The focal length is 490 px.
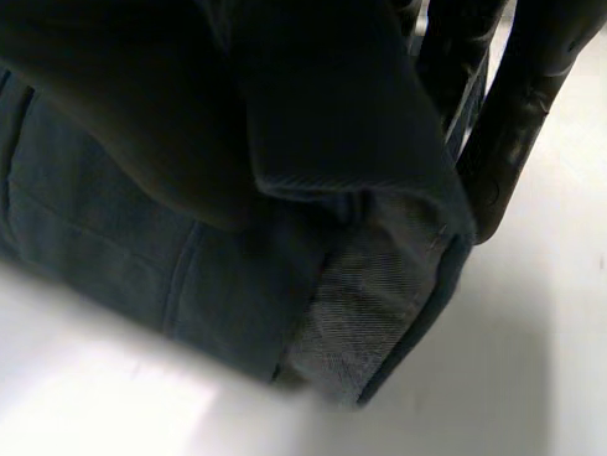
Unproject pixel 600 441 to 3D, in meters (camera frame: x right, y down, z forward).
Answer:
(0.085, 0.061, 0.135)

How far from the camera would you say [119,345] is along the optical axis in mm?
168

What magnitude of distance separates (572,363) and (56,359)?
172 millimetres

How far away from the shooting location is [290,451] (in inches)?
5.38

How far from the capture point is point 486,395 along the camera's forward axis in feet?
0.490

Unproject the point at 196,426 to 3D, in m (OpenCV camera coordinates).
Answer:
(-0.031, 0.058, 0.143)

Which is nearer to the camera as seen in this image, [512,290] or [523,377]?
[523,377]

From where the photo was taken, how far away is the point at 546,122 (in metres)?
0.329

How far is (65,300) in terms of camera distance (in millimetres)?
185

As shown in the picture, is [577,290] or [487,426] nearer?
[487,426]

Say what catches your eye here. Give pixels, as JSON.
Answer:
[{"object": "garment", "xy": [112, 236]}]

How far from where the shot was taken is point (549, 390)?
15.0 cm

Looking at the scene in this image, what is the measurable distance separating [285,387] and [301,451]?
0.073ft

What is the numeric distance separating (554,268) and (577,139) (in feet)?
0.480

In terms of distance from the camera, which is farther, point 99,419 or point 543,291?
point 543,291

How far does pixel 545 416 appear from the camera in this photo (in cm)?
14.3

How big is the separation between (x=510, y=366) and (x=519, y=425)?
0.074 feet

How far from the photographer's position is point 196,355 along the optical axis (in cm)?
16.4
